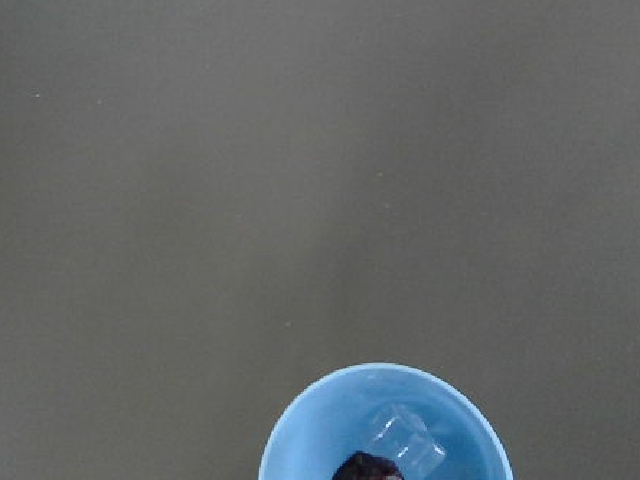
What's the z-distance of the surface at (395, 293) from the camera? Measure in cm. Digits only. 29.8
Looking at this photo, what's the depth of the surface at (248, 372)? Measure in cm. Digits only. 30.5
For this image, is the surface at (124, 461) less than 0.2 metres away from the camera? no
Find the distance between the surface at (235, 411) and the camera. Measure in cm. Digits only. 30.1
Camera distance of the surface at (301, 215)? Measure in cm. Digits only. 32.0
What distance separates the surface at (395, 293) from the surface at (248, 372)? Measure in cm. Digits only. 7.6
